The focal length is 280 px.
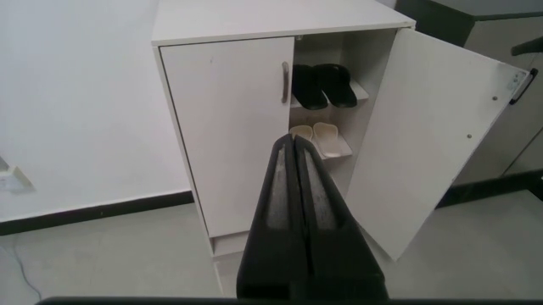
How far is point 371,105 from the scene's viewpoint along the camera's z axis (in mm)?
783

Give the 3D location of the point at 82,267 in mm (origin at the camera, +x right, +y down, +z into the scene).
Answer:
(-694, 412, 1022)

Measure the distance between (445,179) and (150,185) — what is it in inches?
40.17

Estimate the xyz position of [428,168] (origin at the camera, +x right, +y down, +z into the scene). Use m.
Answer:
(0.431, 0.033, 0.757)

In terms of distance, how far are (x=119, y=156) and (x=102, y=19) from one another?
46.8cm

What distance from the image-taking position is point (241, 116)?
2.053ft

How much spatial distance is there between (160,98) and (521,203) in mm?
1640

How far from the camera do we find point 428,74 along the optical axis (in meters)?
0.620

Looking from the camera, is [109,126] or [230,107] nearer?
[230,107]

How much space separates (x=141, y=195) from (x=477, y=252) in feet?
4.557

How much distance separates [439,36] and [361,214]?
0.609 m

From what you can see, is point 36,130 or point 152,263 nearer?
point 36,130

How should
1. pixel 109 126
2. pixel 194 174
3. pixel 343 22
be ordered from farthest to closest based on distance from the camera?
1. pixel 109 126
2. pixel 194 174
3. pixel 343 22

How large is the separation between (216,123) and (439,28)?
0.615 metres

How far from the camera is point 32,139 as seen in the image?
869mm

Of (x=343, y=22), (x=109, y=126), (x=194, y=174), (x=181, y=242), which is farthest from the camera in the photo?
(x=181, y=242)

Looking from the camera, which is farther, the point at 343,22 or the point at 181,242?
the point at 181,242

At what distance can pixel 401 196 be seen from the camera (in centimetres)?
85.8

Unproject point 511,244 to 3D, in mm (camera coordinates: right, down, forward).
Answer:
(1005, 371, 1159)

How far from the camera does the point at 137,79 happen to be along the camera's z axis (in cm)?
81.3

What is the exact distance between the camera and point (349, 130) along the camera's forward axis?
3.038 ft

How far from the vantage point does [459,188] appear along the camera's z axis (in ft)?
3.888

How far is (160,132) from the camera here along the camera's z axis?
0.962 metres
